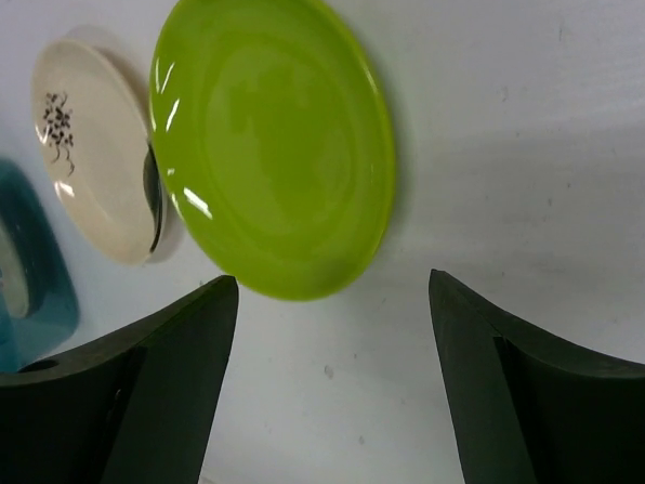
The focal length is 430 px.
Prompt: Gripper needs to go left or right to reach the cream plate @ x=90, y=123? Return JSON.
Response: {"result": "left"}

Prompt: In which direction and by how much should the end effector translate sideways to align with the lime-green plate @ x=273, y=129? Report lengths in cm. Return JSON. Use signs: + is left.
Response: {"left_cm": 3.0}

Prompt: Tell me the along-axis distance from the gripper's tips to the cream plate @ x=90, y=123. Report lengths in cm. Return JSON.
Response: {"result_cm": 16.5}

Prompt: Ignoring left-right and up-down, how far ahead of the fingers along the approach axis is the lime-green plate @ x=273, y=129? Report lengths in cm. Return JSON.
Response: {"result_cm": 8.3}

